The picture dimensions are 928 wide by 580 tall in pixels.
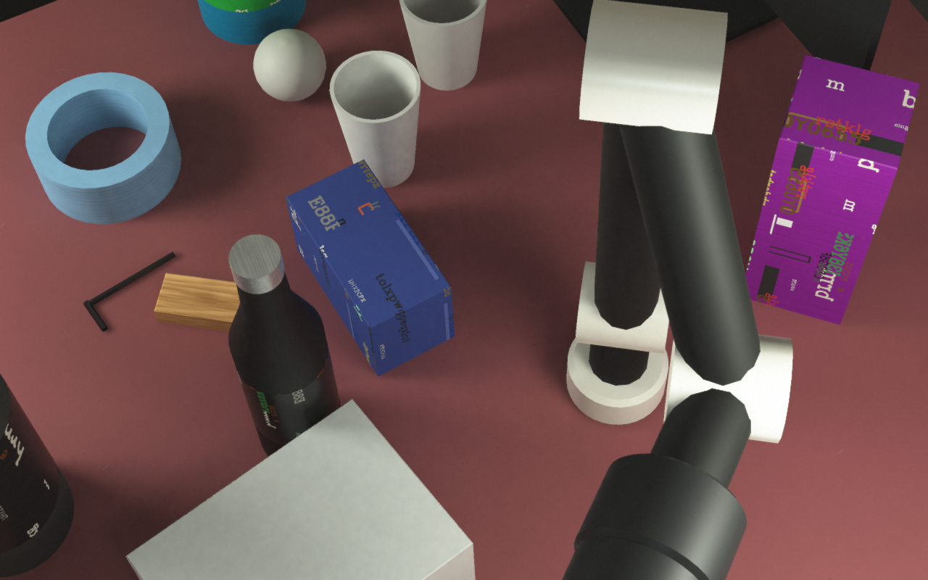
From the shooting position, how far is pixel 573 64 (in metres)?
1.24

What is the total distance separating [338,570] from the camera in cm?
95.0

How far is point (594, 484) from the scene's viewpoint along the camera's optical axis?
3.464ft

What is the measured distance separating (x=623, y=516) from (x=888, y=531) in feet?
1.30

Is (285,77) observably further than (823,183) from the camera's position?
Yes

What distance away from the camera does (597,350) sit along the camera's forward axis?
1030 mm

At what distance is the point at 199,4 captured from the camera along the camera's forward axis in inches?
49.50

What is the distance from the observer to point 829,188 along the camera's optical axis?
0.98 metres

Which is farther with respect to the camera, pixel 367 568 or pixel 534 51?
pixel 534 51

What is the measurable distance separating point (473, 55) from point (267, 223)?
20.8 cm

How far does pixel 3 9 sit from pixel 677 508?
1.07 m

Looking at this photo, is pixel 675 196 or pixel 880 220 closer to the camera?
pixel 675 196

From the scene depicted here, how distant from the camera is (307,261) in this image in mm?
1145

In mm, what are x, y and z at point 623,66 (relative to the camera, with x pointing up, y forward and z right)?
(94, 648, 67)

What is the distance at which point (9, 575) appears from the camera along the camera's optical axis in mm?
1032

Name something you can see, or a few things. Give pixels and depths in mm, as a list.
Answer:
- cup [378, 98]: 1168 mm

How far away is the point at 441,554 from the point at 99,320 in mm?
338

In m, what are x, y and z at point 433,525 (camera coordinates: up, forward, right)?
(-0.147, 0.963, -0.019)
